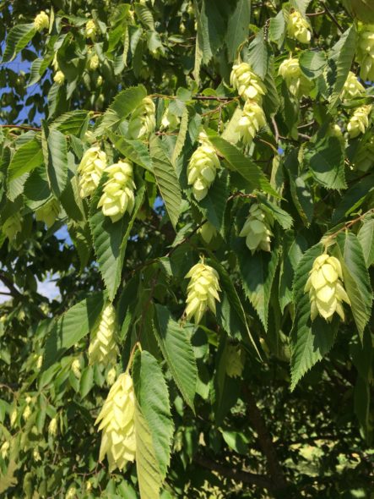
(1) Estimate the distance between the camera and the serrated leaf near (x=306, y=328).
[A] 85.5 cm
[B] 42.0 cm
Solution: B
